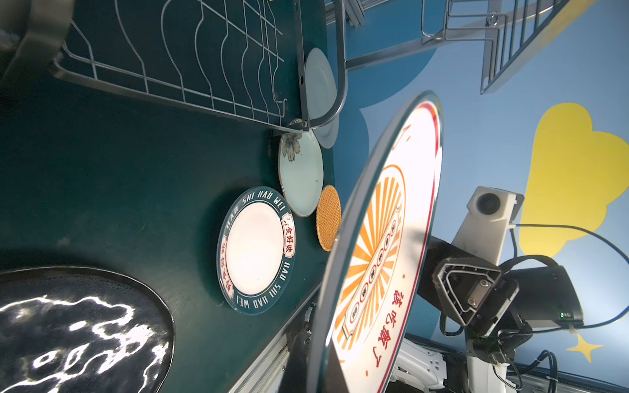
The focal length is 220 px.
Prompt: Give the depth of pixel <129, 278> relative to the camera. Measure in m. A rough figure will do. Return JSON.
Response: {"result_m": 0.20}

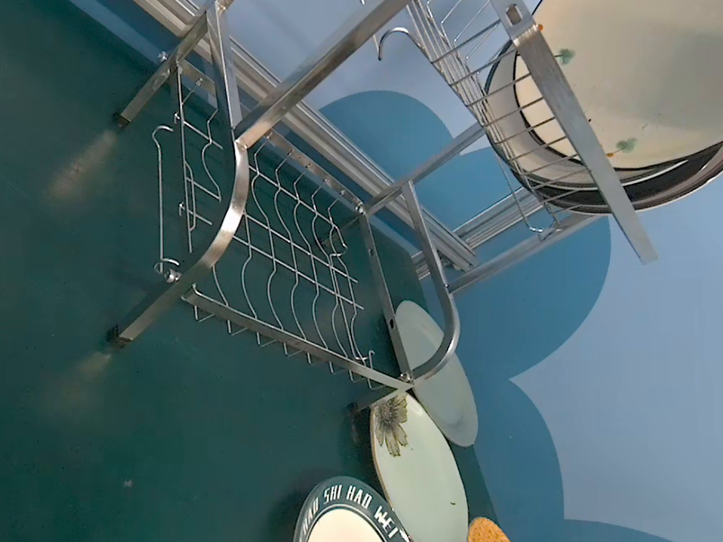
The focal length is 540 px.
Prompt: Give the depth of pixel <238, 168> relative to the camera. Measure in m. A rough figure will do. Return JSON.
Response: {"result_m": 0.34}

